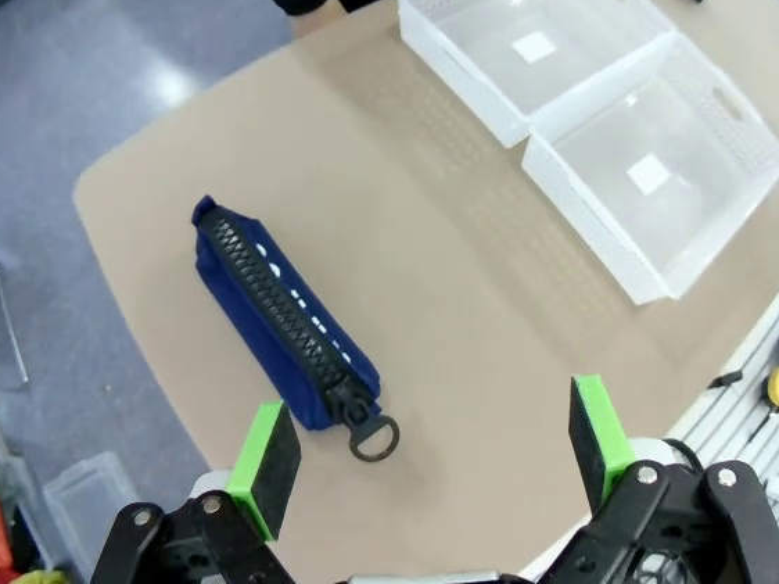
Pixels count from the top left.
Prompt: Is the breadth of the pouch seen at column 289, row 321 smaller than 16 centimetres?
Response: Yes.

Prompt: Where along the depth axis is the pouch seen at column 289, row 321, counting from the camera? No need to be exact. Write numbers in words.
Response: Thirty-six centimetres.

